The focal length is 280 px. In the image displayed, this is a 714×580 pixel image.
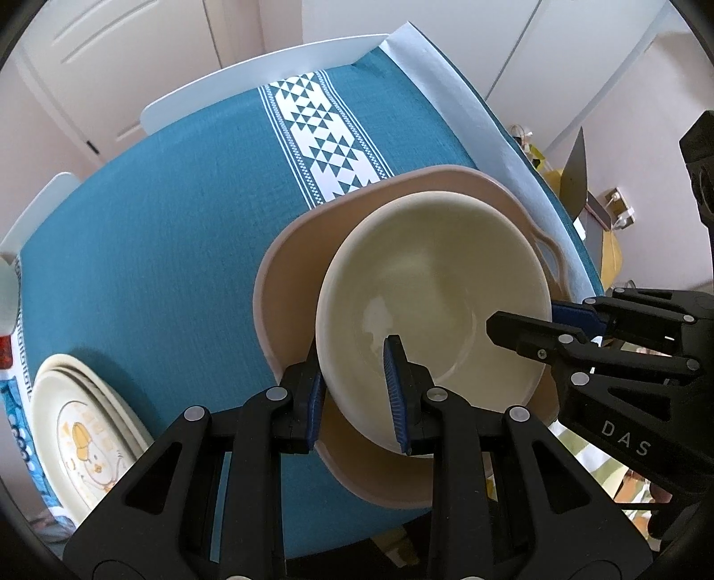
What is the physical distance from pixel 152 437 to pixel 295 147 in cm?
23.5

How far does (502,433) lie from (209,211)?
0.202 meters

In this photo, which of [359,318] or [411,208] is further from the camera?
[359,318]

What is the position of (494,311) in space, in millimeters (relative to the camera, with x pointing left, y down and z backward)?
(-76, 15, -141)

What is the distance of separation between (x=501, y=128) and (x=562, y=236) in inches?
3.41

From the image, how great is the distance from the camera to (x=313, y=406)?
78 mm

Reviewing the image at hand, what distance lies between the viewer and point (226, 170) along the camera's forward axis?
0.578 feet

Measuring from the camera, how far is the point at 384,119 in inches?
8.01

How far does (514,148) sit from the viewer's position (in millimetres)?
150

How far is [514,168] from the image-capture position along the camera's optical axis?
15.8 cm

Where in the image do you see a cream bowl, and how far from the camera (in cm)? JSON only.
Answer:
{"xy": [437, 291], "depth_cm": 14.7}

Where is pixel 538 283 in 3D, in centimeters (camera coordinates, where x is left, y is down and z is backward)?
(-9.3, -0.1, -12.1)

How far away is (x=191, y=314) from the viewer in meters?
0.149

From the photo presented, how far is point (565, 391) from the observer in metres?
0.081

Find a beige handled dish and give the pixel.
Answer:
[293, 286]

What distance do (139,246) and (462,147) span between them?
0.863 feet

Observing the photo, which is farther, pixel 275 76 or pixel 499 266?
pixel 275 76

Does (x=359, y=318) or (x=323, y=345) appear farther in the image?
(x=359, y=318)

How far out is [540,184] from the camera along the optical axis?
0.145 metres
